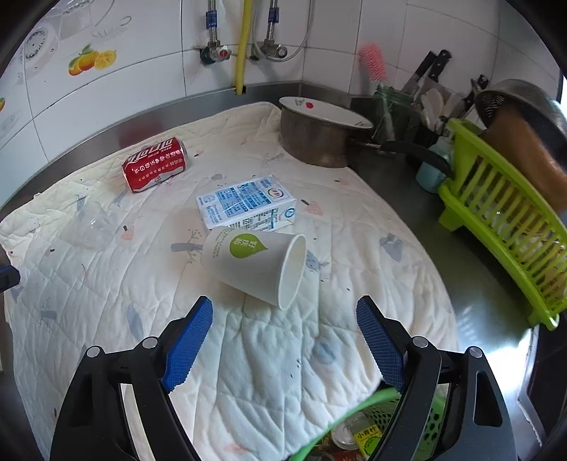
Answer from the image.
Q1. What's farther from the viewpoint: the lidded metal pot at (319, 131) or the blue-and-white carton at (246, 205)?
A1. the lidded metal pot

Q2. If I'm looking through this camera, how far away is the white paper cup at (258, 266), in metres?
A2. 0.167 metres

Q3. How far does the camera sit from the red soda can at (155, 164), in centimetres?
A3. 29.1 centimetres

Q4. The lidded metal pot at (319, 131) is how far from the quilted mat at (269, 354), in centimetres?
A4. 32.9 centimetres

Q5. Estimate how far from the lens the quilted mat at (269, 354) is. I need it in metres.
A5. 0.177 metres

